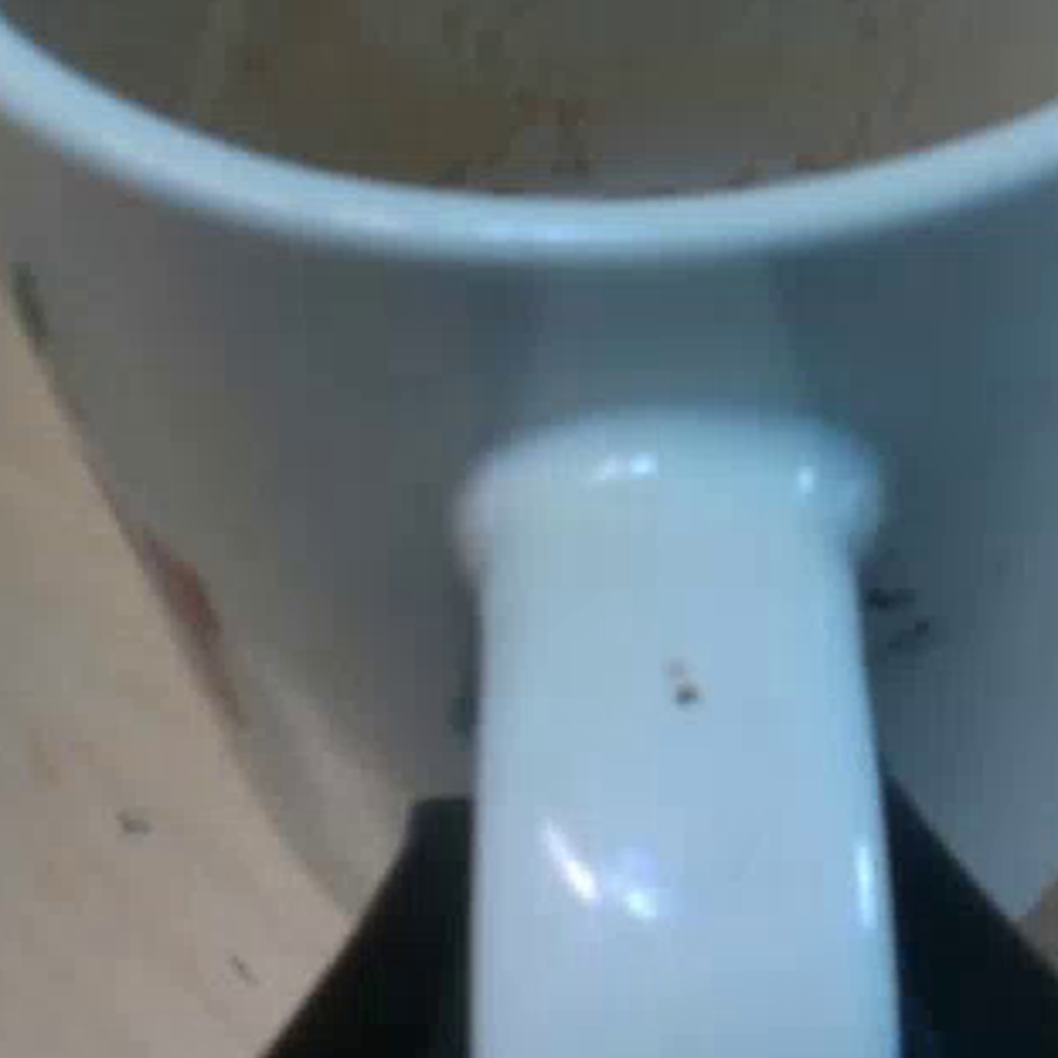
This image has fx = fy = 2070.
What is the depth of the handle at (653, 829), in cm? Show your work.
Physical size ≈ 1.6 cm
Edges: (477, 833), (879, 824)
Size in the image = √((879 - 477)² + (833 - 824)²) = 402 px
Depth = focal length × physical size / size in the image = 2070 × 1.6 / 402 = 8.2 cm
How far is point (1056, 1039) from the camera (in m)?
0.080
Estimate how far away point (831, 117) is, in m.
0.168
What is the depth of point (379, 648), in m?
0.118
